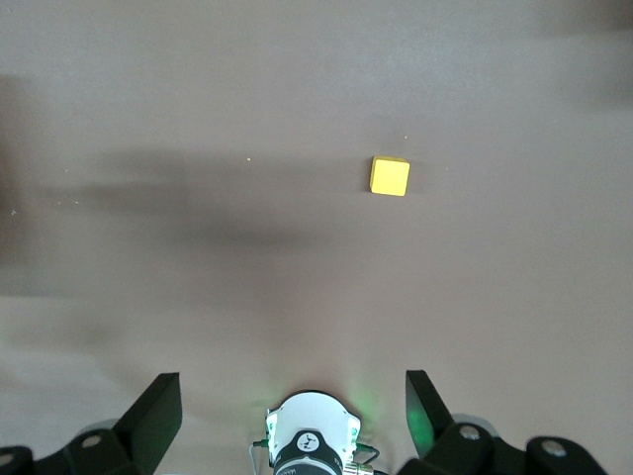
What side-to-side motion aligns the claw with the yellow block @ <390, 170>? Tell me briefly.
Answer: Close to 118 millimetres right.
How far must you still advance to be level with the yellow block @ <390, 170>? Tell me briefly.
Answer: Roughly 409 millimetres.
